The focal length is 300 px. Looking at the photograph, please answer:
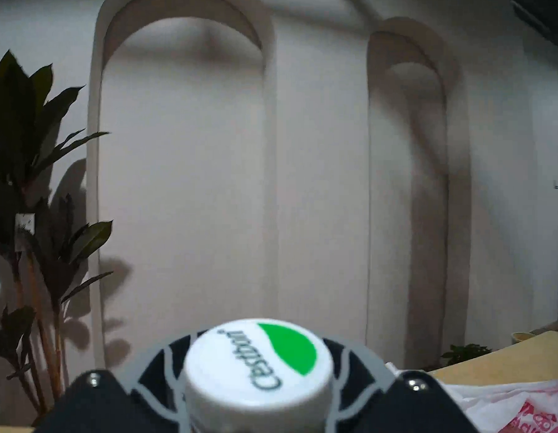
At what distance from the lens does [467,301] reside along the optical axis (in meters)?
1.828

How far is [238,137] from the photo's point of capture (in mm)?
1529

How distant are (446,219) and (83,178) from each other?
2123 millimetres

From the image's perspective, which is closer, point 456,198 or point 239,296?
point 239,296

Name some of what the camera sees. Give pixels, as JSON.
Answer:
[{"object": "white-green cap", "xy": [257, 371]}]

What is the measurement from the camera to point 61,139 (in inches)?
42.57

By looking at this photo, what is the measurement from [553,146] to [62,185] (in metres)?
4.069

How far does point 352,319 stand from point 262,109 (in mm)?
1184

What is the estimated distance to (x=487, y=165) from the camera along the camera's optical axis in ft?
6.263

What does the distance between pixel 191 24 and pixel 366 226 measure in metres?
1.351

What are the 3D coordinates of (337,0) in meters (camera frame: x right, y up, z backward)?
(0.313, 1.141, -1.528)

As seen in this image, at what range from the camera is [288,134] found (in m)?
1.417

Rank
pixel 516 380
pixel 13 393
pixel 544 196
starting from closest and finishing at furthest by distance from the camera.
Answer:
pixel 516 380, pixel 13 393, pixel 544 196

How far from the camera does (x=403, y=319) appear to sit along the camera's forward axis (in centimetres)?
189.2

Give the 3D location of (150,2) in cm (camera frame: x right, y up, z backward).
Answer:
(-63.2, 107.5, -137.9)

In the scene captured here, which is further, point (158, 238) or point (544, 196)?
point (544, 196)

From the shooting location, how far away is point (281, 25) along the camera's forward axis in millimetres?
1411

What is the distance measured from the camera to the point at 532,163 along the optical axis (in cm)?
213.4
